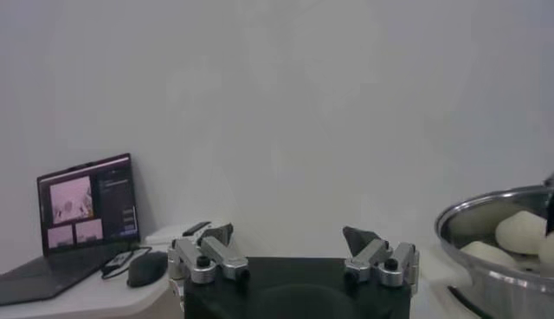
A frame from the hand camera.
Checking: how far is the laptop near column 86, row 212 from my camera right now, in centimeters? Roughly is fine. ~84 cm
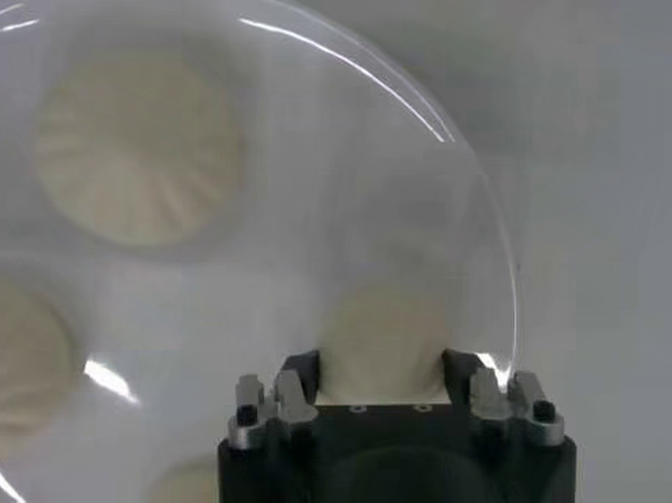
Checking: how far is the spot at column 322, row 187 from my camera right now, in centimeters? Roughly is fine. ~25 cm
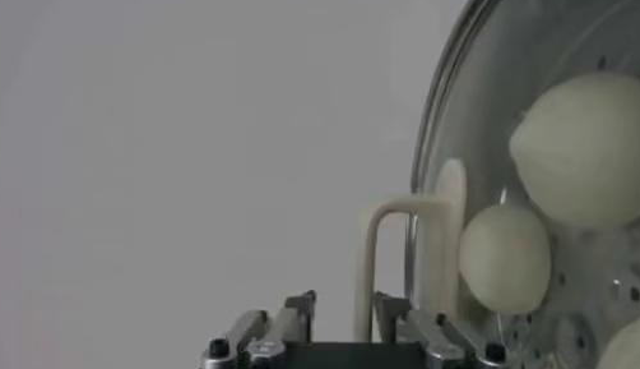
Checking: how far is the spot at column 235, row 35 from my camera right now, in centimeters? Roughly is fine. ~45 cm
